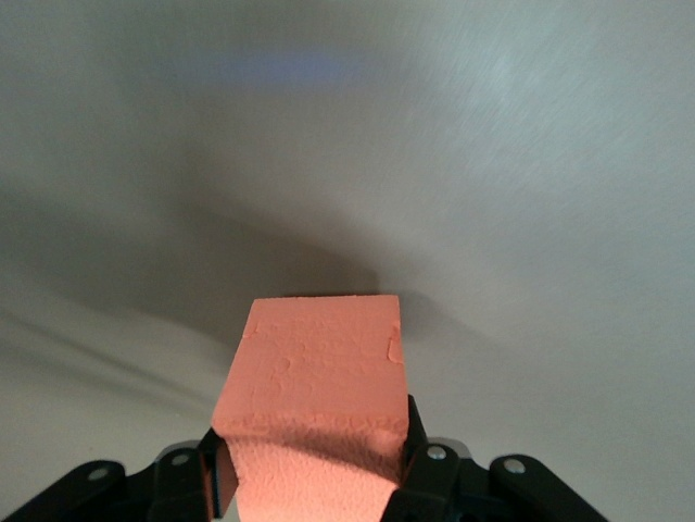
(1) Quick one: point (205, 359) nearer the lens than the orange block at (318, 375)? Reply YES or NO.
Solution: NO
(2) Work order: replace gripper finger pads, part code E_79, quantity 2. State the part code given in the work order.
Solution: The part code is E_79.
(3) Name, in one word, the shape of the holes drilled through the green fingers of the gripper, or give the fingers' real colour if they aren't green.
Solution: Black
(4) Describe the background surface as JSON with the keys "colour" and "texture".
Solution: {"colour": "grey", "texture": "smooth"}
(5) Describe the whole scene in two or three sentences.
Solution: A black two-fingered gripper reaches in from the bottom of the view and holds a salmon-orange block with a rough, slightly chipped surface. Behind it is a plain, smooth grey surface with soft shadows and a faint bluish patch near the top.
